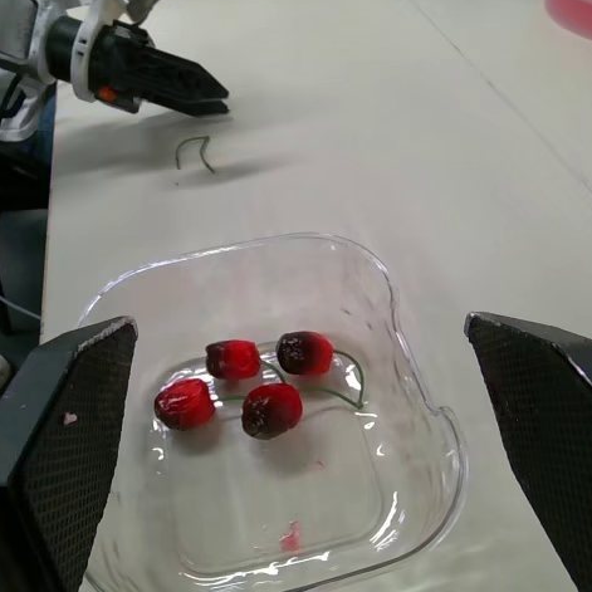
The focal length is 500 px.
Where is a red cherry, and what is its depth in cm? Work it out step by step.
Location: (185, 406)
Opposite edges: (156, 414), (209, 397)
Apparent size = sqrt((209 - 156)^2 + (414 - 397)^2) = 56 px
Physical size: about 2.9 cm
Depth = focal length * physical size / apparent size = 500 * 2.9 / 56 = 25.9 cm
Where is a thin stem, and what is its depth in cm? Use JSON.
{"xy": [361, 375], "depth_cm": 28.1}
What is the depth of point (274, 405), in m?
0.250
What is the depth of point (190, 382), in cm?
27.2
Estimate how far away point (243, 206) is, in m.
0.379
